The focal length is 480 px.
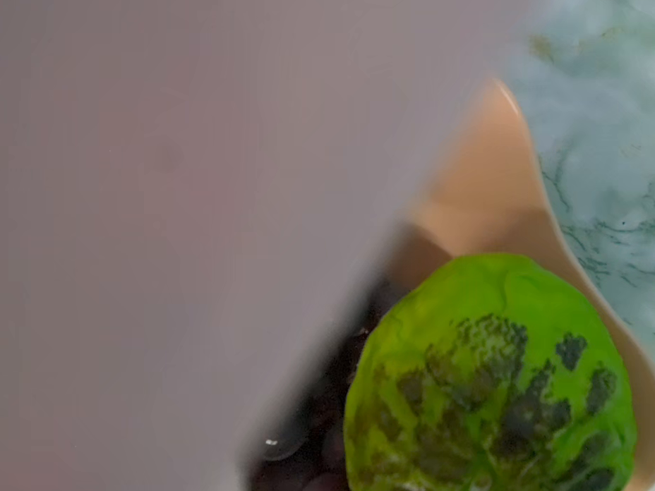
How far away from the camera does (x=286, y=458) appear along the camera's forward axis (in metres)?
0.15

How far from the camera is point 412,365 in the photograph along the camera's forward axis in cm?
10.1

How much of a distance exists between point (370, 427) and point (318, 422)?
0.05 meters

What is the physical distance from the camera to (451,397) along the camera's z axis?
94 mm

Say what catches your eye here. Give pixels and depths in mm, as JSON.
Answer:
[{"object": "green fruit", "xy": [493, 416], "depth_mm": 91}]

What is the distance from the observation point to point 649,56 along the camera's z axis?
159mm

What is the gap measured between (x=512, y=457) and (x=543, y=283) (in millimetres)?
37

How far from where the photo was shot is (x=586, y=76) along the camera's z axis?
0.554ft

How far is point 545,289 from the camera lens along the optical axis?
10.1 centimetres

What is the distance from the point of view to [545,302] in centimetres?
9.9

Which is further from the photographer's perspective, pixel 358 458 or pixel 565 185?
pixel 565 185

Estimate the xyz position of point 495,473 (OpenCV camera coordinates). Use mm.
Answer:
(35, 45, 93)

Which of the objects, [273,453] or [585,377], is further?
[273,453]

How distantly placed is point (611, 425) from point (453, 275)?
4.7 cm

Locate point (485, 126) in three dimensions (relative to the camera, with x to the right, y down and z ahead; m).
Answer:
(0.046, -0.032, 0.129)

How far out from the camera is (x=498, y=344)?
93 mm

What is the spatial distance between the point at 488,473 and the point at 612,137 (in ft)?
0.45

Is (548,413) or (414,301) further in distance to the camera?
(414,301)
